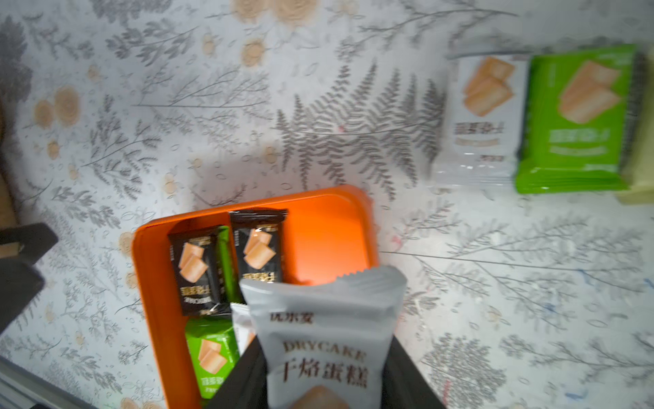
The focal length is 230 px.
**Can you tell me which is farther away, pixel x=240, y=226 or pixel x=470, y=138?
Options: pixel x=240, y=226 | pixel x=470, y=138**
pixel x=240, y=226

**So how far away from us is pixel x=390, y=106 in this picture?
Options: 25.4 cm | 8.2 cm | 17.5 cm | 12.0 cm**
17.5 cm

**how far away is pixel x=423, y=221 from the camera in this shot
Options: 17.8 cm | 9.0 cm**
17.8 cm

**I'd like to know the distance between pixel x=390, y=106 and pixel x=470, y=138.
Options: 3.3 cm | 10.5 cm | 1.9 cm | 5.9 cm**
5.9 cm

